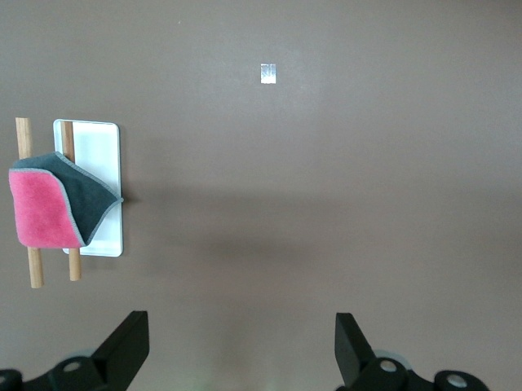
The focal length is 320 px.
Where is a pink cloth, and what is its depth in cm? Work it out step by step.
Position in the image: (46, 226)
Opposite edges: (39, 169), (50, 247)
Size in the image = √((50 − 39)² + (247 − 169)²) = 79 px
True size ≈ 11.1 cm
Distance from the camera = focal length × true size / size in the image = 320 × 11.1 / 79 = 45.0 cm
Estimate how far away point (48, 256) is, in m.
0.585
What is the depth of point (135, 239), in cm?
58.0
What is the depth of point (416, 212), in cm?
57.6
